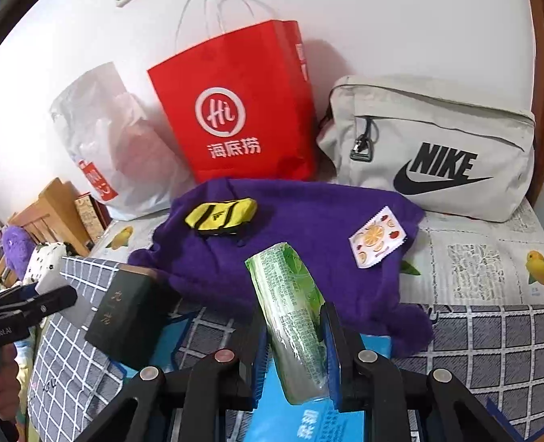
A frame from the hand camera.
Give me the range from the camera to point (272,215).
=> Approximately 37.4cm.
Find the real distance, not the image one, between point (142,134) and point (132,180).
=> Approximately 9.0cm.
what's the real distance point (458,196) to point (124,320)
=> Approximately 44.1cm.
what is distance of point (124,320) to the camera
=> Approximately 22.7cm.
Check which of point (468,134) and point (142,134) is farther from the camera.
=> Point (142,134).
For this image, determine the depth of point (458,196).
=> Approximately 26.3cm.
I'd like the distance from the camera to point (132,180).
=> Approximately 40.4cm.
